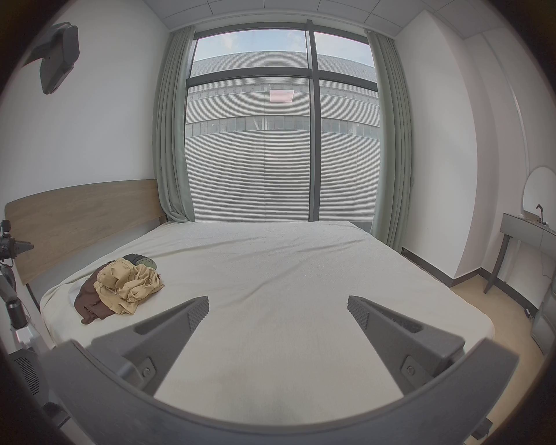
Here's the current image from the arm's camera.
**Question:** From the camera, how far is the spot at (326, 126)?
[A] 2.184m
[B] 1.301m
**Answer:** B

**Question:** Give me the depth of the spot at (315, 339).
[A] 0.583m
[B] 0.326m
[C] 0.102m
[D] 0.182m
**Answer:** B

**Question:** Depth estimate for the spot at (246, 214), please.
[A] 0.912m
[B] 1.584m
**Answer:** B

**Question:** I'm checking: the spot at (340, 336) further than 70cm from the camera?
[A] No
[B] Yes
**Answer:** A

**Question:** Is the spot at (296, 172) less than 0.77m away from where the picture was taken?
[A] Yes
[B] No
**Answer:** B

